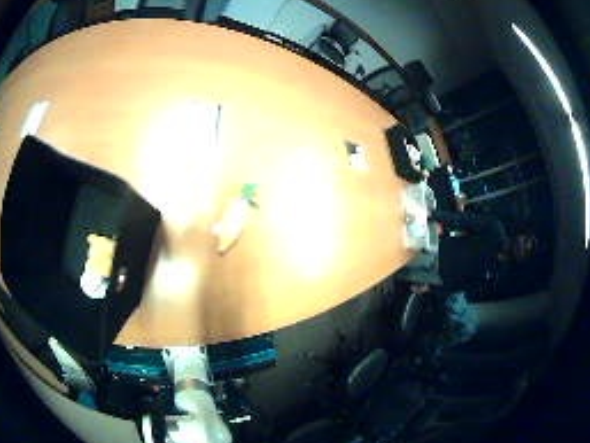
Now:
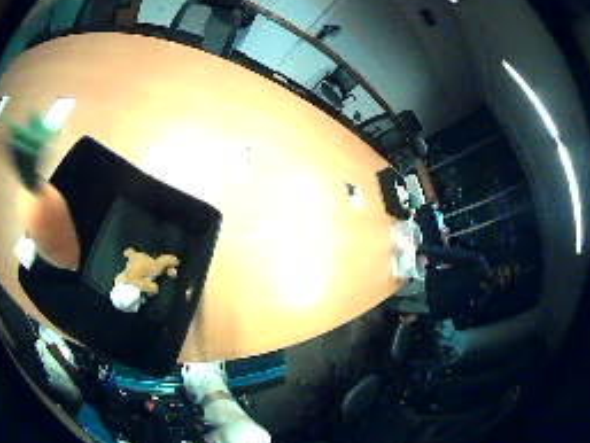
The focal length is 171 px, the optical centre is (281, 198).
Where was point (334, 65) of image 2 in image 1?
[331, 19]
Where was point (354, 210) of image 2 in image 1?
[358, 173]
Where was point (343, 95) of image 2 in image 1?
[344, 50]
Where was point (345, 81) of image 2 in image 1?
[345, 35]
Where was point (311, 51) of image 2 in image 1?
[303, 7]
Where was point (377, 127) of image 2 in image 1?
[383, 81]
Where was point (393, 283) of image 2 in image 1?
[402, 254]
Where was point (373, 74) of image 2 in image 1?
[374, 26]
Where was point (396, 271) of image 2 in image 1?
[405, 240]
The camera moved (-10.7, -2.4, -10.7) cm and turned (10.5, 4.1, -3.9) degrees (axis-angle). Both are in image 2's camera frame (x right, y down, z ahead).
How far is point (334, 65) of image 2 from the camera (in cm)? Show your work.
Match in image 1: (331, 19)
Lens distortion: too large to triangulate
Estimated depth ≈ 215.0 cm
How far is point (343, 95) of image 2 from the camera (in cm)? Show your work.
Match in image 1: (344, 50)
Lens distortion: too large to triangulate
Estimated depth ≈ 243.9 cm
